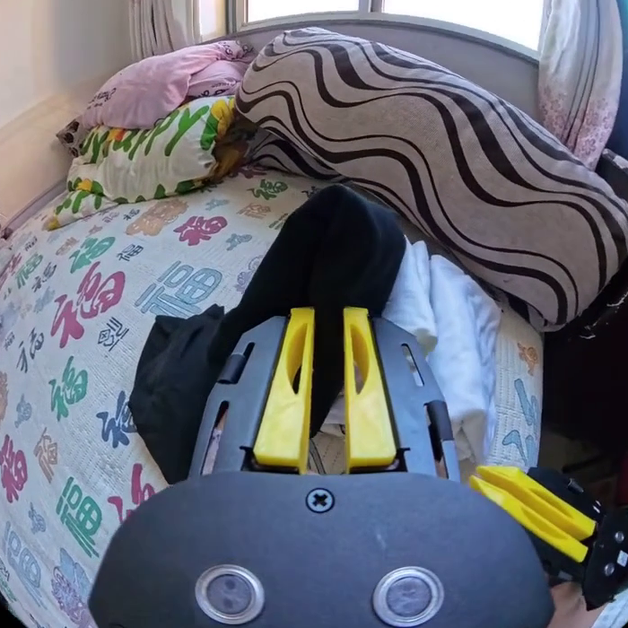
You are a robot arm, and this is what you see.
Query: The point at <415, 479> vs the point at <361, 79>, which is nearer the lens? Answer in a sentence.
Result: The point at <415, 479> sits closer.
Query: How far does the camera sit from the point at <547, 361>, in centimeters? Tell me briefly.
Result: Maybe 32.6 cm.
Query: Let me know whether the point at <334, 142> is farther from the camera than 20 cm. Return a boolean.
Result: true
Query: Which lies at a shorter distance from the camera: the point at <534, 447> or the point at <238, 98>? Tell me briefly.
Result: The point at <534, 447>, it seems.
Query: I'd like the distance from the camera to the point at <195, 386>. [centimeters] Answer in a sentence.
Result: Its depth is about 23.4 cm.
Query: how far is it the point at <361, 79> to the point at <534, 447>
[centimeters] Tell me briefly.
Result: Just about 68.3 cm.
